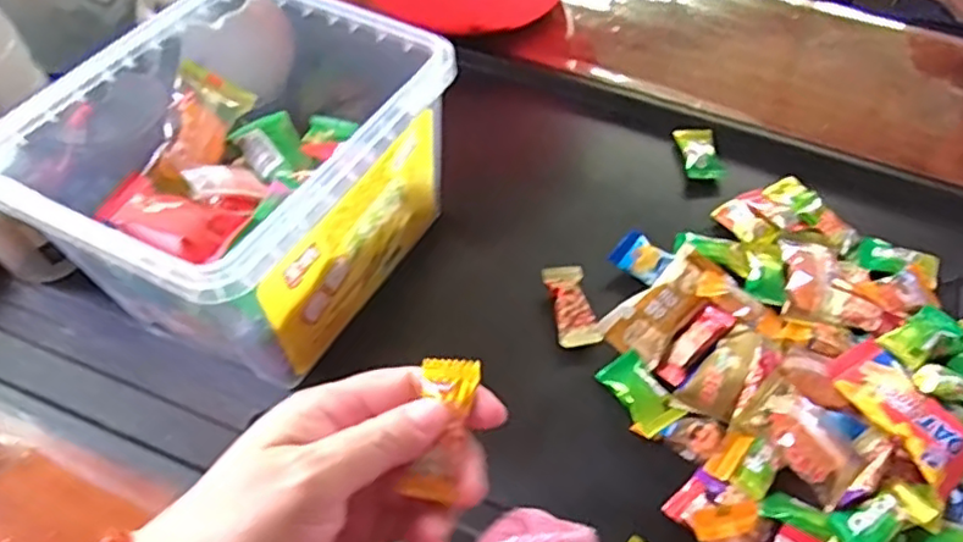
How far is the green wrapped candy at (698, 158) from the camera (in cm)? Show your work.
Opposite edges: (690, 128), (708, 182)
Actual span ≈ 4.1 cm
Span in the image = √((708 − 690)² + (182 − 128)²) = 57 px
Focal length ≈ 700 px
Depth = focal length × actual span ÷ span in the image = 700 × 4.1 ÷ 57 = 50.4 cm
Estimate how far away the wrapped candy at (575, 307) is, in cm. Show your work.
Opposite edges: (562, 266), (582, 347)
Actual span ≈ 5.1 cm
Span in the image = √((582 − 562)² + (347 − 266)²) = 83 px
Depth = focal length × actual span ÷ span in the image = 700 × 5.1 ÷ 83 = 43.0 cm
